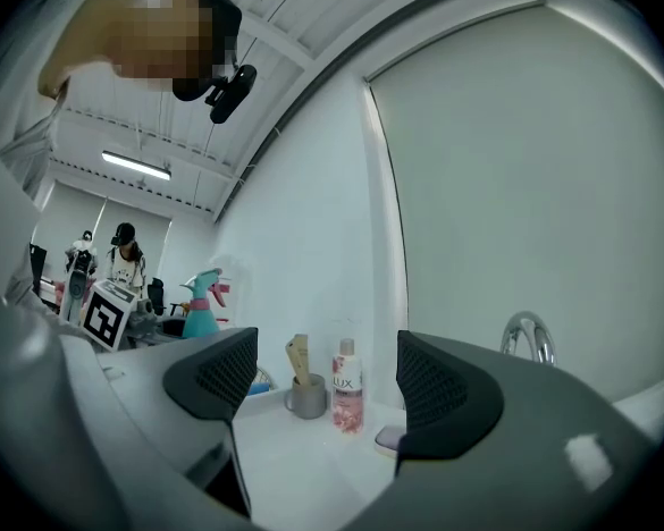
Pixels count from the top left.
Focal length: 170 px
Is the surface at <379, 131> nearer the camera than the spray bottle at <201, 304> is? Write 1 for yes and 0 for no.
0

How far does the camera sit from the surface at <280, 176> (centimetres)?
108.5

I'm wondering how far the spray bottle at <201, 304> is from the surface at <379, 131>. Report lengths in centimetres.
94.8

